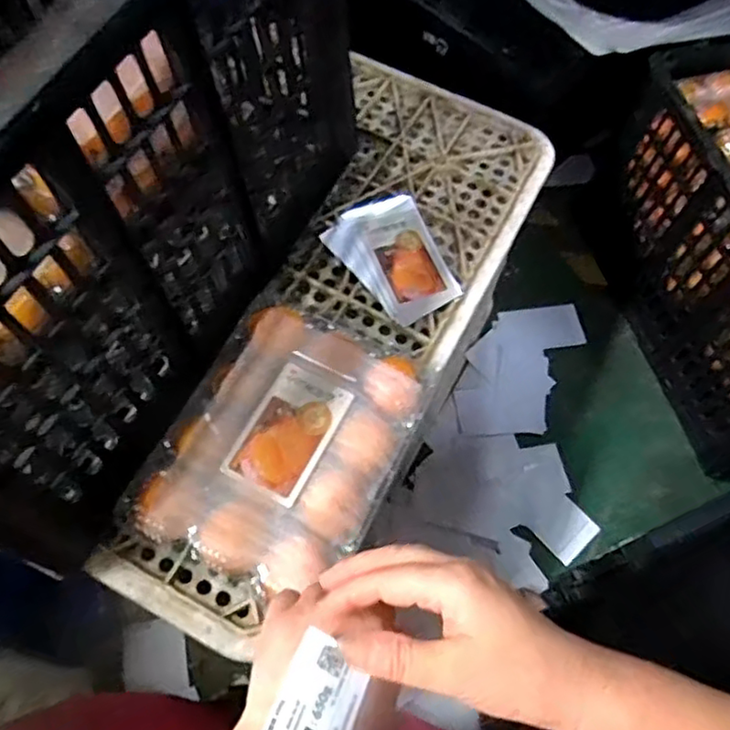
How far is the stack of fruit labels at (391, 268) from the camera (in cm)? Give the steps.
Edge pixels: (359, 205), (422, 318)
Physical size ~ 12.4 cm
Apparent size = sqrt((422 - 359)**2 + (318 - 205)**2) = 129 px
Focal length ~ 650 px
Depth = focal length * physical size / apparent size = 650 * 12.4 / 129 = 62.5 cm
